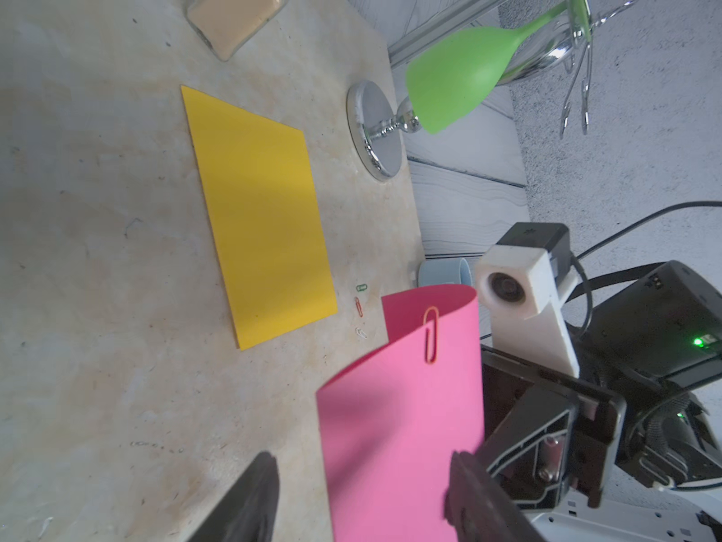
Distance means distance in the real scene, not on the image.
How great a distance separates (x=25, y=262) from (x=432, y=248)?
675 mm

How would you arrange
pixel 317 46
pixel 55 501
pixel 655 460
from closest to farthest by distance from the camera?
pixel 55 501 < pixel 655 460 < pixel 317 46

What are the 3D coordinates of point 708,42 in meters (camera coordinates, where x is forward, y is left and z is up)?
(0.494, -0.533, 0.330)

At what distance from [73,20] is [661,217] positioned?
0.782 meters

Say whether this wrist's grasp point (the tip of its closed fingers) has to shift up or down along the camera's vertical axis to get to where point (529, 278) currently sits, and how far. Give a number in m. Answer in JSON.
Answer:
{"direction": "up", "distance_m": 0.052}

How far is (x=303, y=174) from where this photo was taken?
1.187 ft

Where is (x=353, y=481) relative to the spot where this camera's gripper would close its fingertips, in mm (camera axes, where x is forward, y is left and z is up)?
(-5, 1, -3)

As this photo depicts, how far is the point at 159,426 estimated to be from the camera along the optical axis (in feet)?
0.643

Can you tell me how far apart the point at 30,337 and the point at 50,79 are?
0.140 meters

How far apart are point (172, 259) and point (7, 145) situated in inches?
3.71

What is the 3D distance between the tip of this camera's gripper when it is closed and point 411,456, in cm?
2.4

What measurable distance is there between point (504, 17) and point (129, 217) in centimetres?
73.2

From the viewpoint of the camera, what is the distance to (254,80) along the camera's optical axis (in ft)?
1.045

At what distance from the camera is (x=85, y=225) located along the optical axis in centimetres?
18.1

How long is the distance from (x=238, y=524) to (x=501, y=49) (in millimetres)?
408

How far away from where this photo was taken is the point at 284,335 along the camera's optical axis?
301mm

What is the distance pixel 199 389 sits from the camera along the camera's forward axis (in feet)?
0.728

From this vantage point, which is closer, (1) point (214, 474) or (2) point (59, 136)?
(2) point (59, 136)

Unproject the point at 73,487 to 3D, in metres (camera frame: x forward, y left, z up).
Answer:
(0.157, 0.158, -0.111)

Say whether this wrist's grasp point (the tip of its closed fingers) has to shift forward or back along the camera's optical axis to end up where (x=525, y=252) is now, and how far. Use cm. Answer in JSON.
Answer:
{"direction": "forward", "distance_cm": 5.3}

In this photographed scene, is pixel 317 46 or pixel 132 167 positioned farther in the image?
pixel 317 46

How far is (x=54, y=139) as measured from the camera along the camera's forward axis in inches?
6.95

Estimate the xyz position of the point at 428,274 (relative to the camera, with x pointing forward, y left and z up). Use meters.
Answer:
(0.598, -0.133, -0.009)

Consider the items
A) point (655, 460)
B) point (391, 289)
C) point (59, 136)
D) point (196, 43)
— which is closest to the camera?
point (59, 136)

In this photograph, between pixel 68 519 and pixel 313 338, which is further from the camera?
pixel 313 338

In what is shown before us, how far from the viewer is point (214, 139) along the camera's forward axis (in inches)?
10.51

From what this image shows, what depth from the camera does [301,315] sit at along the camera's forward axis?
32.3 cm
